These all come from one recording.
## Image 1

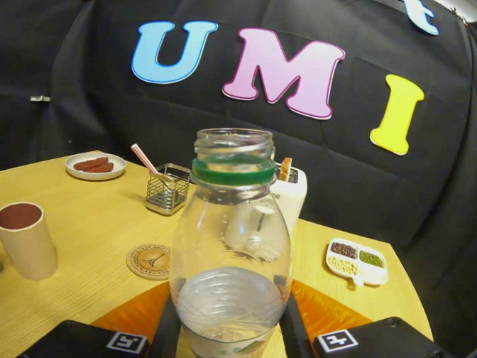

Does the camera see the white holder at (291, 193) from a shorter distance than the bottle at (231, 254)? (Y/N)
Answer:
N
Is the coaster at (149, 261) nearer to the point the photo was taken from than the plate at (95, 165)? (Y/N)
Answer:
Y
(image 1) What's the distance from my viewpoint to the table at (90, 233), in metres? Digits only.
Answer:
0.352
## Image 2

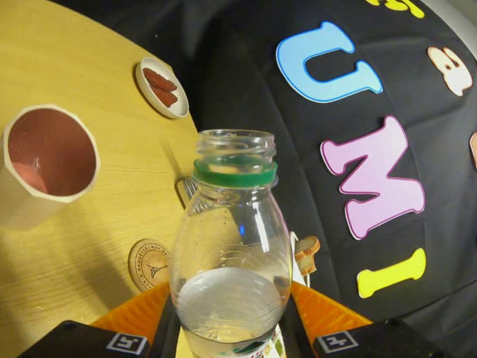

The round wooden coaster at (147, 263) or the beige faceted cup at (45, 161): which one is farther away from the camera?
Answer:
round wooden coaster
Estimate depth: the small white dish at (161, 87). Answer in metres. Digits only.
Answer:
0.551
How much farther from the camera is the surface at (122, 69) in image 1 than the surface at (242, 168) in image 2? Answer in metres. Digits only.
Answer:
0.663
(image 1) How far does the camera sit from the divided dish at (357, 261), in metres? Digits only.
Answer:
0.415
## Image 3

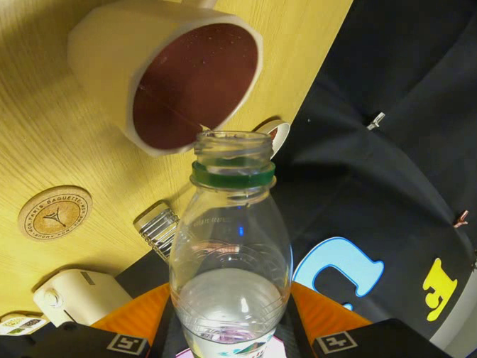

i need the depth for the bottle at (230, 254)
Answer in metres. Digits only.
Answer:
0.091
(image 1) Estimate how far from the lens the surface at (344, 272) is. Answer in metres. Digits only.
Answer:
0.374
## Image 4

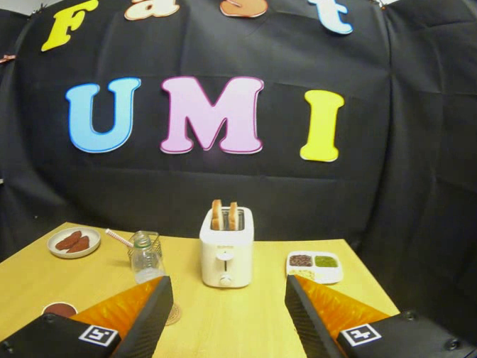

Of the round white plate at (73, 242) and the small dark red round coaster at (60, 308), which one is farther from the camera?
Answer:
round white plate
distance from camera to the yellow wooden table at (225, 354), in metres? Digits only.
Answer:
0.292
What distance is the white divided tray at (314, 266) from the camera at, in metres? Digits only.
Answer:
0.570
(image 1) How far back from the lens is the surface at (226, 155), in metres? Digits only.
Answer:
0.087
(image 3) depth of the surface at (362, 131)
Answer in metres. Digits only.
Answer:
0.918
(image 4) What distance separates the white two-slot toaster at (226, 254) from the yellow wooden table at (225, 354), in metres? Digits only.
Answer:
0.240
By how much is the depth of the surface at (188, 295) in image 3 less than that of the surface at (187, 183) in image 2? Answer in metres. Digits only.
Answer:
0.351
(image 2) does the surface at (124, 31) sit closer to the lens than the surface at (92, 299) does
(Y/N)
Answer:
N
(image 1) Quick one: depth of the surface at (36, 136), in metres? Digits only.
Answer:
0.825
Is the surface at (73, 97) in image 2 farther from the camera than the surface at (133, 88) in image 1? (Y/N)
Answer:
N
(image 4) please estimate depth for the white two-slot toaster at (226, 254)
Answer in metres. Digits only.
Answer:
0.466
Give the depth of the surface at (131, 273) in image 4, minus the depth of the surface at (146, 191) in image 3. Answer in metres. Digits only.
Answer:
0.169
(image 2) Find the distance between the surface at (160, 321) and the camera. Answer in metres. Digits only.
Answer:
0.085
